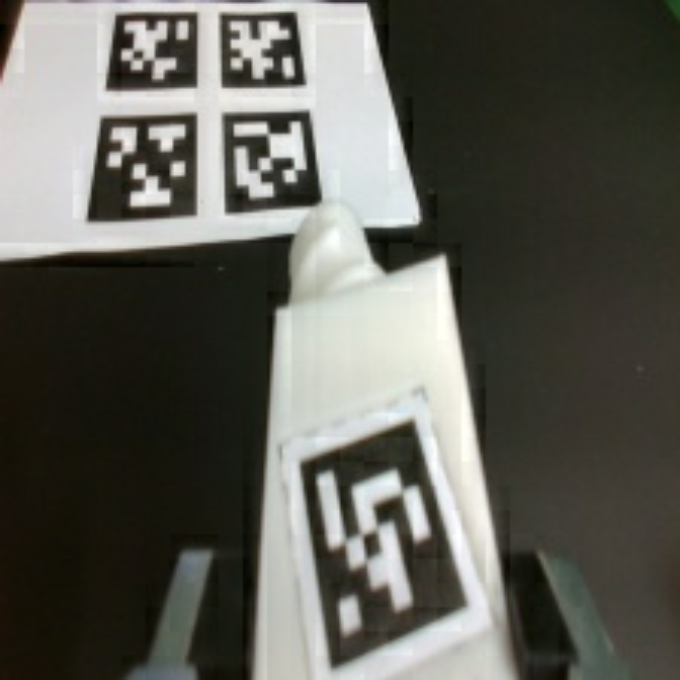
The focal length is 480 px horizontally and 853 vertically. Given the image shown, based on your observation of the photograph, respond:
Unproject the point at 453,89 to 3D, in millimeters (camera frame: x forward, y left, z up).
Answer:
(297, -67, 85)

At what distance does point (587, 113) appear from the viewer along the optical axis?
30.1 centimetres

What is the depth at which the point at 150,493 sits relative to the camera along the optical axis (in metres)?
0.170

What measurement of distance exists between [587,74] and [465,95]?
93 millimetres

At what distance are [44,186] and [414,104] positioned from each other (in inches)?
7.70

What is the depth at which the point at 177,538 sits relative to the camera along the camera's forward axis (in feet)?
0.540

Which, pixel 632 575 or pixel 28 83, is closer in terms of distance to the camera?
pixel 632 575

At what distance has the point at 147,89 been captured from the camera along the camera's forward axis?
264mm

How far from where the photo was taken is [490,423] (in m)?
0.198

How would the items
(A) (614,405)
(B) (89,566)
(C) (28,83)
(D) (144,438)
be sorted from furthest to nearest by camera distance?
1. (C) (28,83)
2. (A) (614,405)
3. (D) (144,438)
4. (B) (89,566)

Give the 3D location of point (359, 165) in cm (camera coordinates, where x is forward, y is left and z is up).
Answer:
(25.6, -0.8, 5.1)

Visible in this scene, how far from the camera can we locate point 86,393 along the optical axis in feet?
0.602

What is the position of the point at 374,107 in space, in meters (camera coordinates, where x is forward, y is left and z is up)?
(0.280, -0.018, 0.075)

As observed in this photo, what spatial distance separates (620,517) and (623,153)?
15.5 centimetres

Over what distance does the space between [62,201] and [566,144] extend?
271 mm

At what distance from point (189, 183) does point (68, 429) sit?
0.294 ft

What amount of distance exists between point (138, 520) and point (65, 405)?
4.2 cm

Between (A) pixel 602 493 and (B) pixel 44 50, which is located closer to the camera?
(A) pixel 602 493

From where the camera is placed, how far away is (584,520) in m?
0.184

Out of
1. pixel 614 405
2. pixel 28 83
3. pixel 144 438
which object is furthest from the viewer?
pixel 28 83

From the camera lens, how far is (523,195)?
0.857ft

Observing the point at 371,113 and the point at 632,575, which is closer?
the point at 632,575

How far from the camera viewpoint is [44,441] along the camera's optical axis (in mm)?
173
